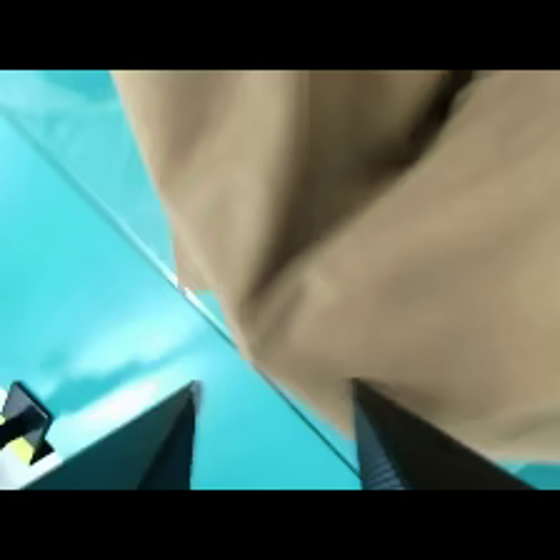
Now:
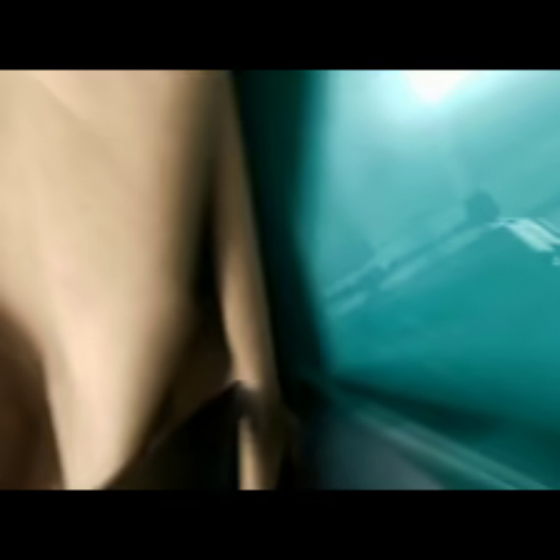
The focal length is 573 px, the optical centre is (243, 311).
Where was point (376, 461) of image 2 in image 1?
on the gripper
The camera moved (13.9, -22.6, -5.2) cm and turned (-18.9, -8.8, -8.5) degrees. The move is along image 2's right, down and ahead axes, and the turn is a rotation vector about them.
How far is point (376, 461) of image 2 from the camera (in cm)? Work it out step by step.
In image 1: it moves with the camera, so can't triangulate
Depth by eye ≈ 11.4 cm
